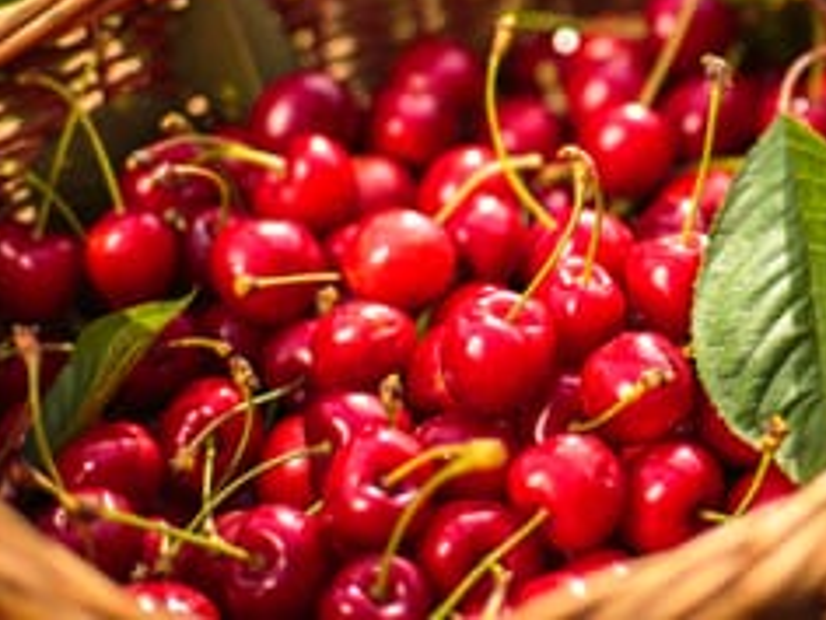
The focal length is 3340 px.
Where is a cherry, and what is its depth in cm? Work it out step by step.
Location: (495, 352)
Endpoints: (474, 411), (519, 295)
Size in the image = sqrt((519 - 474)**2 + (411 - 295)**2) = 124 px
True size ~ 2.1 cm
Distance = focal length * true size / size in the image = 3340 * 2.1 / 124 = 56.6 cm
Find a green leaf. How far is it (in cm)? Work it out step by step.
Location: (796, 302)
Endpoints: (789, 117), (799, 481)
Size in the image = sqrt((799 - 789)**2 + (481 - 117)**2) = 364 px
True size ~ 6.1 cm
Distance = focal length * true size / size in the image = 3340 * 6.1 / 364 = 56.0 cm
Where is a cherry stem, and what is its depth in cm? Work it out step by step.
Location: (705, 141)
Endpoints: (687, 243), (719, 57)
Size in the image = sqrt((719 - 687)**2 + (243 - 57)**2) = 189 px
True size ~ 3.4 cm
Distance = focal length * true size / size in the image = 3340 * 3.4 / 189 = 60.1 cm
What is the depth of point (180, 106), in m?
0.68
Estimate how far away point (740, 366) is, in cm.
55.8
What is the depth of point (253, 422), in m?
0.60
